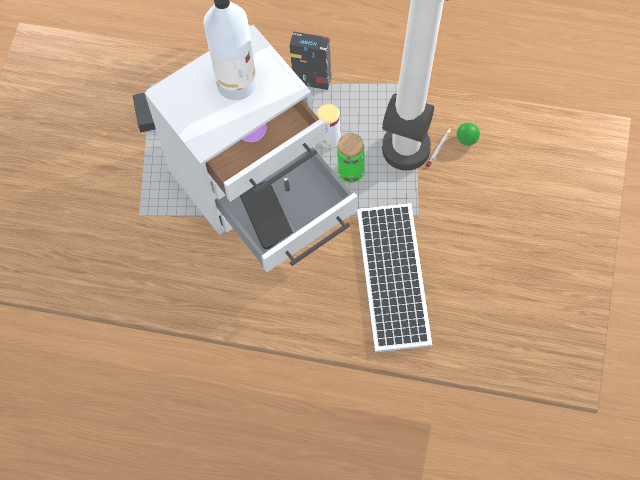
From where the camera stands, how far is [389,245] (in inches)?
112.15

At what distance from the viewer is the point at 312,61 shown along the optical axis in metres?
2.936

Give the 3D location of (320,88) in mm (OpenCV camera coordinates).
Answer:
(1, -380, 3044)

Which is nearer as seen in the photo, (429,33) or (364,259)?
(429,33)

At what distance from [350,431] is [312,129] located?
3.936 feet

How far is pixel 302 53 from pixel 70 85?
61.4 cm

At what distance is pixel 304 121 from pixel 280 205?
0.718ft

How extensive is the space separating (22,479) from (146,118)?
1.174 metres

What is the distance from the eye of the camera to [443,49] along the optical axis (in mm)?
4015

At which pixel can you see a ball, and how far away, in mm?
[468, 134], 2920 mm

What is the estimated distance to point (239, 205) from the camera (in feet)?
9.206

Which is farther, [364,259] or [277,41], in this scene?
[277,41]

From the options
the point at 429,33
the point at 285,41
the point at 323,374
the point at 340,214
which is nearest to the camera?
the point at 429,33

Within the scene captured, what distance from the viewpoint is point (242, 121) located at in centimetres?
259.6

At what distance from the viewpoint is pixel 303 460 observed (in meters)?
3.466

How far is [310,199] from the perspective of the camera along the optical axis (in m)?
2.806

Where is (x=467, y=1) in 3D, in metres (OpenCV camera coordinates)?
(0.497, -0.803, 4.090)

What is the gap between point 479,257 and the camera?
2.845 meters

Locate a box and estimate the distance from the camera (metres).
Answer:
[311,59], 2.929 metres
